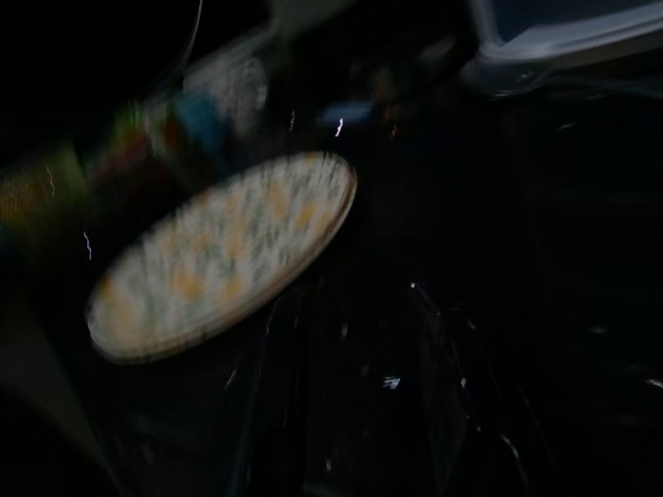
Comparing how far the surface at x=317, y=169 and the surface at x=464, y=320 are from the camera, the nearer is the surface at x=464, y=320.
Comparing how far the surface at x=430, y=314 and the surface at x=192, y=264 are from the camera, the nearer is the surface at x=430, y=314.
Comparing how far the surface at x=201, y=261 and the surface at x=175, y=235 are from the camera, the nearer is the surface at x=201, y=261.
